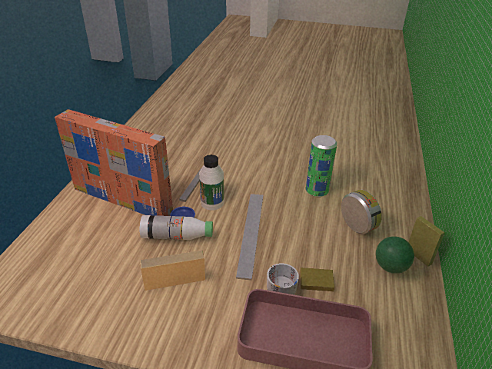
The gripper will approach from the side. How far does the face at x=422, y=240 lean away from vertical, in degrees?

0

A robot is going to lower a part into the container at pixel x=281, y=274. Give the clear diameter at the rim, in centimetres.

4.9

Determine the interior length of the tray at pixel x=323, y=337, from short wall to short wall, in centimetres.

19.2

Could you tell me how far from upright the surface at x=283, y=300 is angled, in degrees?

0

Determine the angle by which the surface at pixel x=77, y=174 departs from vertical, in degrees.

0

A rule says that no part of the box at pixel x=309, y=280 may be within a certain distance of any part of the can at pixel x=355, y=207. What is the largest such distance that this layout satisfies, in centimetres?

11.6

